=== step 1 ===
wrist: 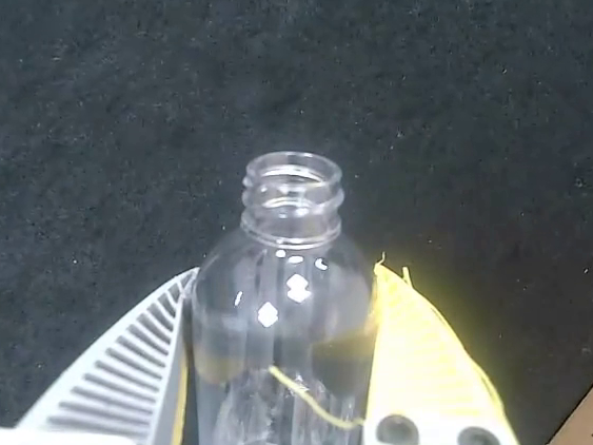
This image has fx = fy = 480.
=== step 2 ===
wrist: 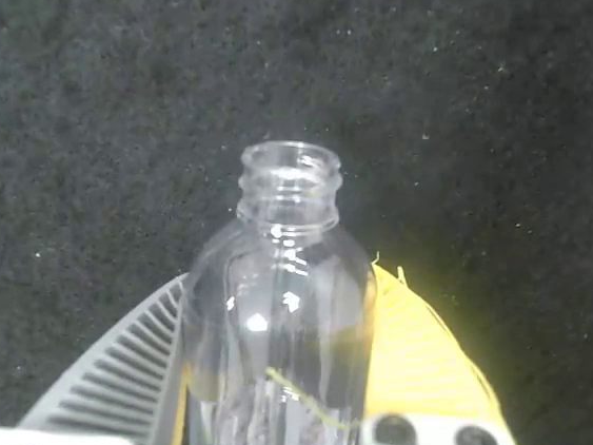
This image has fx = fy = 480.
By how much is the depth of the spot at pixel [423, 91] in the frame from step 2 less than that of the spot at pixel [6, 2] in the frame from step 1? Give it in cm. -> 4.9 cm
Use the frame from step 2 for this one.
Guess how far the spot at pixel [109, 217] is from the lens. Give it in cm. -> 13.2 cm
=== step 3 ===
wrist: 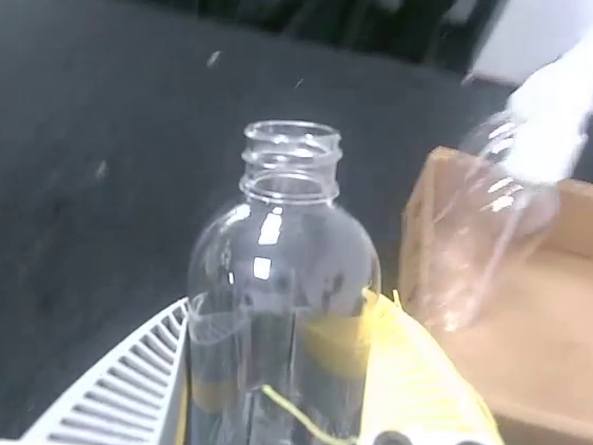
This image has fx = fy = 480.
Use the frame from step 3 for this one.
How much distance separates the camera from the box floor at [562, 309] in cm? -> 29.4 cm
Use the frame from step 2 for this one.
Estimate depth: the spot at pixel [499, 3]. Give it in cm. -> 12.4 cm
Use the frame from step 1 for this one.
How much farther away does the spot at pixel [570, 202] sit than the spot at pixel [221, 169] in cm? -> 3.0 cm
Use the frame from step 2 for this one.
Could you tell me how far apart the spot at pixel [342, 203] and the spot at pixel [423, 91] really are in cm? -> 3.7 cm
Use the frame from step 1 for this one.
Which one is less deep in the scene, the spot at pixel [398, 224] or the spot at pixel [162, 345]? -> the spot at pixel [162, 345]
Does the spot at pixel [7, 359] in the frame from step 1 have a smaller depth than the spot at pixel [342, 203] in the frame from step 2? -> nope
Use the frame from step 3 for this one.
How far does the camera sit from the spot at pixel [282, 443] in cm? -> 10.1 cm
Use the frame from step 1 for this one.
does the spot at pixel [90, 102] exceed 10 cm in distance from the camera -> yep
